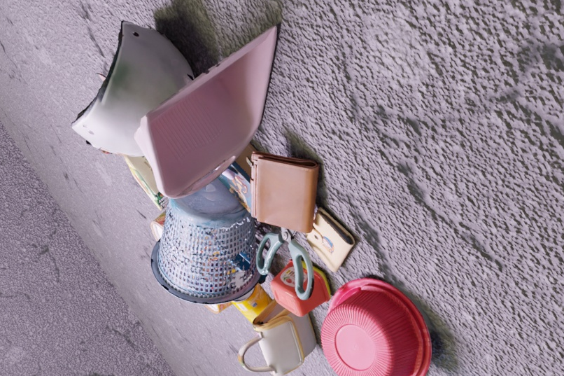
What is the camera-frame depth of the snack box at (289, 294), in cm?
118.4
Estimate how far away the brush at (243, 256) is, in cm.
136.1
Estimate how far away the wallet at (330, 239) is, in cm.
105.0
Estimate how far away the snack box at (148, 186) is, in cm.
143.5
